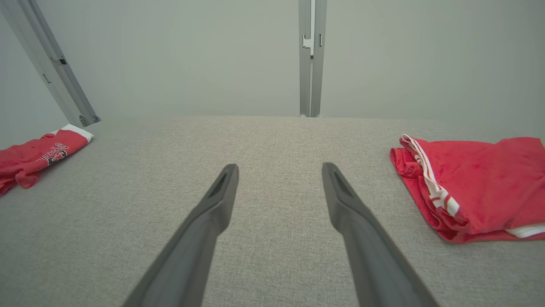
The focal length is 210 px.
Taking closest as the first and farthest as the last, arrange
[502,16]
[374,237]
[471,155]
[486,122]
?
1. [374,237]
2. [471,155]
3. [502,16]
4. [486,122]

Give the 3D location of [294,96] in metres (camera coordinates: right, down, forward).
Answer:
(0.081, -0.204, 0.760)

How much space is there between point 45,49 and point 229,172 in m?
1.164

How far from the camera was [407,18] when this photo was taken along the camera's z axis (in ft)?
1.873

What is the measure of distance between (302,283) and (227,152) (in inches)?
9.29

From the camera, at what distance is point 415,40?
0.596 meters

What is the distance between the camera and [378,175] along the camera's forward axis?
0.959 ft

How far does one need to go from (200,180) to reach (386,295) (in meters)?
0.290

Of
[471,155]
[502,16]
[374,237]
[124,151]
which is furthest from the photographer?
[502,16]

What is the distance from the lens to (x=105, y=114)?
97.4 cm

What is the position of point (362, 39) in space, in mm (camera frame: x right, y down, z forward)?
(269, -338, 622)

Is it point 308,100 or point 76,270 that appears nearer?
point 76,270

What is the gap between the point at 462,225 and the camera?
0.614ft

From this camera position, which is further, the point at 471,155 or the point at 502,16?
the point at 502,16

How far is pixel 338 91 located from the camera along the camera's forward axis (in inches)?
28.40

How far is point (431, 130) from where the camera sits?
1.308ft

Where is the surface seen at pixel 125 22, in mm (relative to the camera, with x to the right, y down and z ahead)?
(-516, -457, 717)

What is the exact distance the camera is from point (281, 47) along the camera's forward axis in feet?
2.220

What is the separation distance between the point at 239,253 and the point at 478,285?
0.222 meters

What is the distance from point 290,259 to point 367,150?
0.724 feet

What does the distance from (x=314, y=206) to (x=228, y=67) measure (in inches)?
25.42

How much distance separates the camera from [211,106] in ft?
2.772

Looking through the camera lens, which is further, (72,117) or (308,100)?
(72,117)
